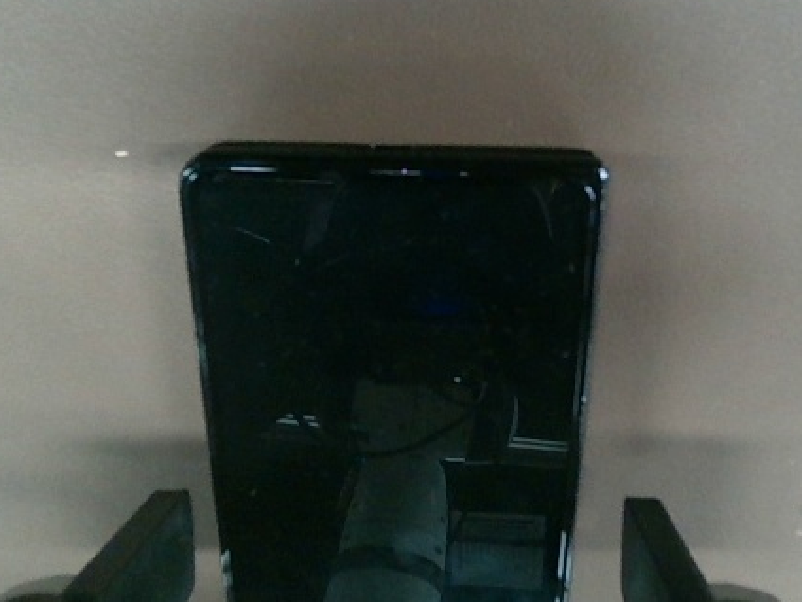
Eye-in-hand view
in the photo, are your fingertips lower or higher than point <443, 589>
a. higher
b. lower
a
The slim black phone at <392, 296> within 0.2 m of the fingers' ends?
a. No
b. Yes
b
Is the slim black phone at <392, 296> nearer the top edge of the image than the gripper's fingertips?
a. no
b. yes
b
